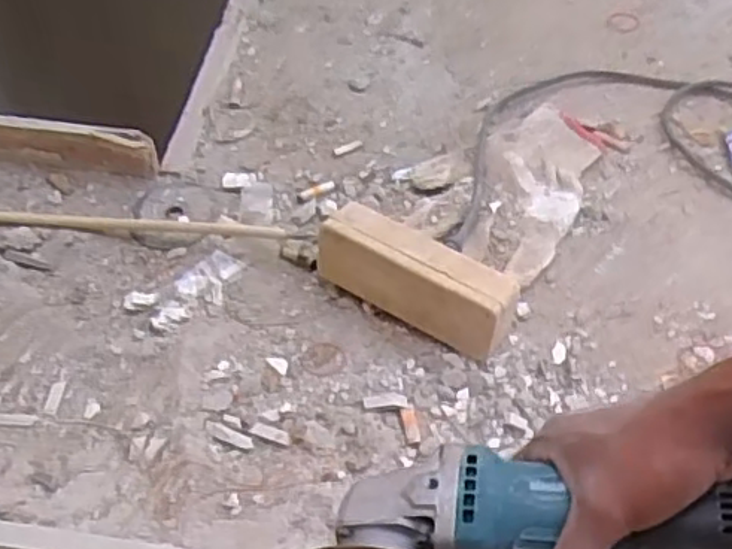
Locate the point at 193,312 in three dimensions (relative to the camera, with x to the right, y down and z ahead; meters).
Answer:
(-0.135, 0.030, 0.688)

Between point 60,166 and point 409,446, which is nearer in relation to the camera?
point 409,446

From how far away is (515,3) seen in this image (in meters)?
0.92

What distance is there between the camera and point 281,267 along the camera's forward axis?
2.368 ft

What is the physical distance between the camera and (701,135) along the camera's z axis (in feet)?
2.63

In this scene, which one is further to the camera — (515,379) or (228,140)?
(228,140)

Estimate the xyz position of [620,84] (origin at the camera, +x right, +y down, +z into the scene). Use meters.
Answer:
(0.254, -0.189, 0.849)

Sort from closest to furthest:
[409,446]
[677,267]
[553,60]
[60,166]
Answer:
[409,446], [677,267], [60,166], [553,60]

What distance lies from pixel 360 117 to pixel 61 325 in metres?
0.33

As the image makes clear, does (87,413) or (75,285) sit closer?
(87,413)

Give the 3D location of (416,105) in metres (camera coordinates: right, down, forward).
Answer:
(0.049, -0.164, 0.837)

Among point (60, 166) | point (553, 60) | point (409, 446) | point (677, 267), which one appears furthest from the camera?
point (553, 60)

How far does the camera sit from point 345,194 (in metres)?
0.77

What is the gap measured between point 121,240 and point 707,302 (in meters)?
0.48

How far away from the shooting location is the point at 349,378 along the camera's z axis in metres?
0.65

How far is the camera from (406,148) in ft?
2.65

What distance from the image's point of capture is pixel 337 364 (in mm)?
655

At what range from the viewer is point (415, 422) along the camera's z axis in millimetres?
623

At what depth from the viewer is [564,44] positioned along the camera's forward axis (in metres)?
0.88

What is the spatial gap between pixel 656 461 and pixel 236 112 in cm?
57.0

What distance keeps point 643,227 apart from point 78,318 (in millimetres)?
472

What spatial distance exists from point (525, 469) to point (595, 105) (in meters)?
0.49

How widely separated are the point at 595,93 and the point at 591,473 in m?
0.53
